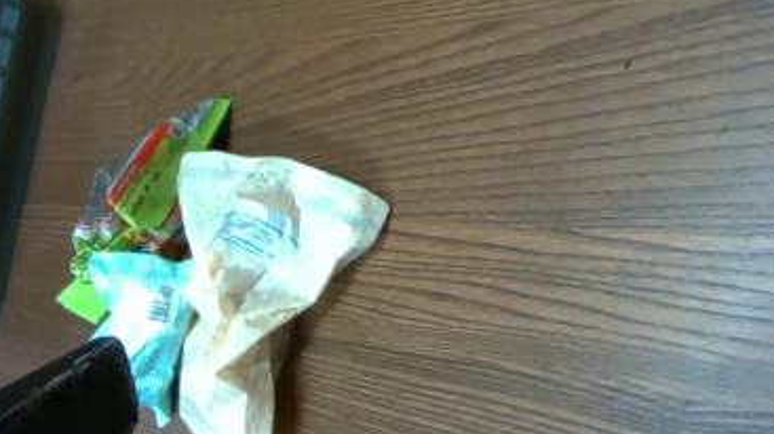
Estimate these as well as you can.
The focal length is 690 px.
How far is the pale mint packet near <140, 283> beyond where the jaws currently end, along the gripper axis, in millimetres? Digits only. 277
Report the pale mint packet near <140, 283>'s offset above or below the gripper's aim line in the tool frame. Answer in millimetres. down by 198
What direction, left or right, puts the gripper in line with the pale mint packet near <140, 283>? left
